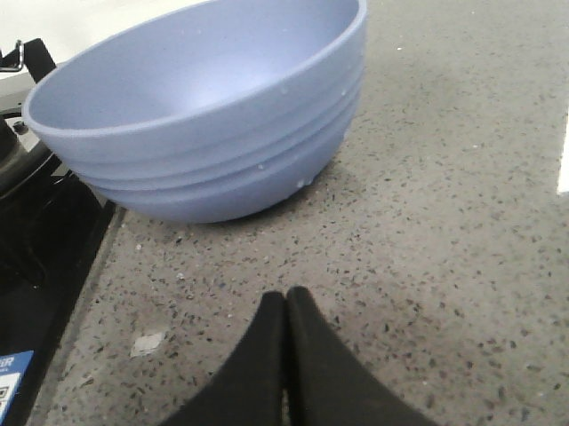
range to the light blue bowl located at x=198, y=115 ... 13.0 cm
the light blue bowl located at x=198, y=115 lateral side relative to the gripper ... left
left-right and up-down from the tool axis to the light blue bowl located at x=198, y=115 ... left: 2.7 cm, up: 5.0 cm
